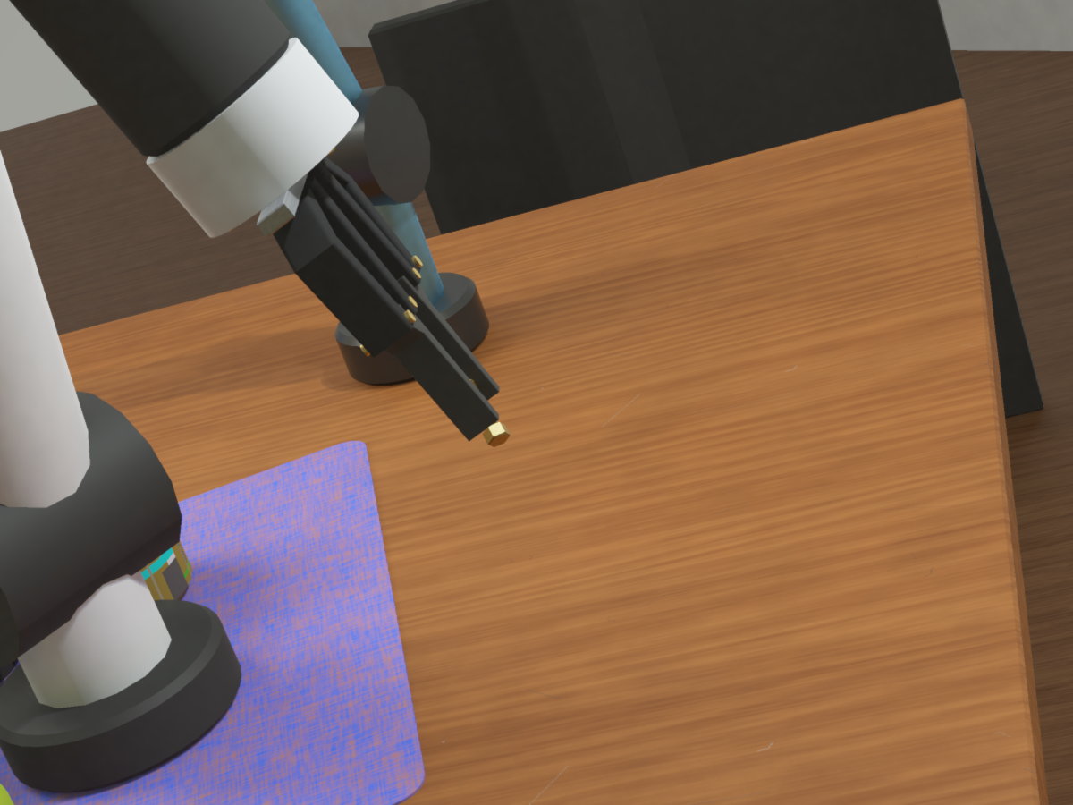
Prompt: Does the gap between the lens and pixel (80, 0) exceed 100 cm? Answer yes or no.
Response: no

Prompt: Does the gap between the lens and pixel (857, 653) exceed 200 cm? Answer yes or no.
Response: no

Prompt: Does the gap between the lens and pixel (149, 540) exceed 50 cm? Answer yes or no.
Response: yes

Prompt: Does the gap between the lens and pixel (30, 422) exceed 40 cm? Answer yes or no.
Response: yes

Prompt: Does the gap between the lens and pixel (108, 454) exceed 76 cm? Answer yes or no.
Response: yes

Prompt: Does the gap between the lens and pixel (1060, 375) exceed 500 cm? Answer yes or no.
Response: no

